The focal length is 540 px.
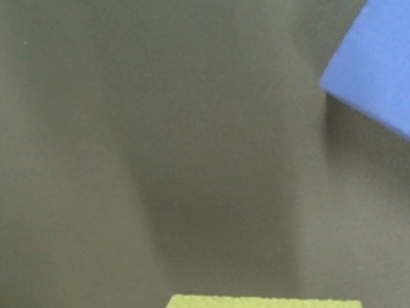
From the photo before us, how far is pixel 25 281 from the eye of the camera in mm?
287

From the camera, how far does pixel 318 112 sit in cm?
24.3

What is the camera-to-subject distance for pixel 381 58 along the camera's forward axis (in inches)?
7.05

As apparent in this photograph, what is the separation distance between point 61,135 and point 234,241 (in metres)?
0.10

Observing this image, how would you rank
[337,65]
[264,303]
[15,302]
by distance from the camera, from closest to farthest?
[264,303], [337,65], [15,302]

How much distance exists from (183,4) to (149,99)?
46 mm

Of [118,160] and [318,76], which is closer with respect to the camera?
[318,76]

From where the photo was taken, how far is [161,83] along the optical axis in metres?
0.26

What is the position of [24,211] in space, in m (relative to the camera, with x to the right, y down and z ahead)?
(-0.090, 0.030, 0.284)

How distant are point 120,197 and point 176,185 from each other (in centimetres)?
2.9

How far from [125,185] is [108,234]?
0.089 ft

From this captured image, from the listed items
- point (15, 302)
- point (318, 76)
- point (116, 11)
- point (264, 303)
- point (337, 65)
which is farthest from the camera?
point (15, 302)

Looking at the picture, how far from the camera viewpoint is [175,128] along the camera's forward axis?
0.26 m

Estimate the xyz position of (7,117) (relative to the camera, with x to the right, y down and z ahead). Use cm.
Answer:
(-9.5, -1.7, 28.3)

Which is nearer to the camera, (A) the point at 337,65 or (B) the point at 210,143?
(A) the point at 337,65

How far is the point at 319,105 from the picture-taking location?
0.797ft

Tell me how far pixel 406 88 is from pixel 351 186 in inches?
2.91

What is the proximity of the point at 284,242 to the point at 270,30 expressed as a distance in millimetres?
98

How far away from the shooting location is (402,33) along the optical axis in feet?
0.58

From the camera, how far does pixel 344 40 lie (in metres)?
0.18

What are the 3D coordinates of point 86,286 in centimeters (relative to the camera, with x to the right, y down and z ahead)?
(-6.0, 6.8, 27.9)

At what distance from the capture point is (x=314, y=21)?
24.2 cm

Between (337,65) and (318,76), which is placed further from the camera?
(318,76)
